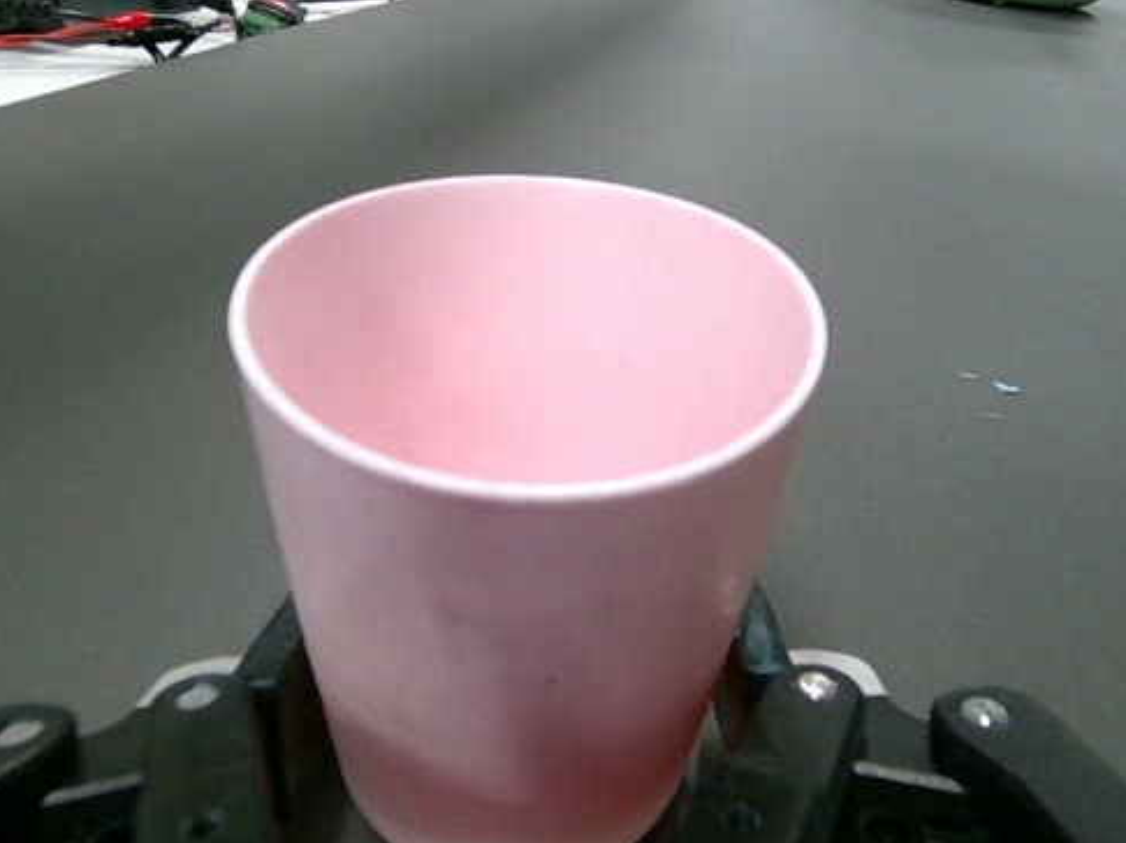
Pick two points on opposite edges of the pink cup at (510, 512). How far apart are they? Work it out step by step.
Real size ≈ 5.6 cm
Edges: (274, 512), (772, 512)
Apparent size = 772 - 274 = 498 px
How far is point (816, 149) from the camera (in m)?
0.474
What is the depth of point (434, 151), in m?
0.411
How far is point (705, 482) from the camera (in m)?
0.089
